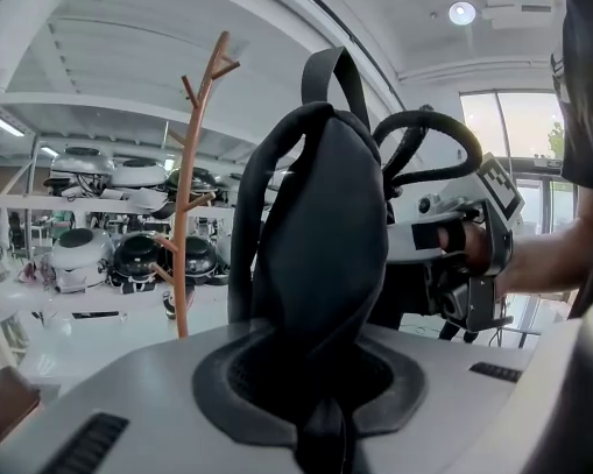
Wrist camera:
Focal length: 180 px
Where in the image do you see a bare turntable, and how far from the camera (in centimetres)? I don't see a bare turntable.
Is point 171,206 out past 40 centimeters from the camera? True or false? True.
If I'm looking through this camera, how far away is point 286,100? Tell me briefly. Somewhere near 195.0 centimeters.
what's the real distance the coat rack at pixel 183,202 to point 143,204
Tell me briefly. 35.7 centimeters
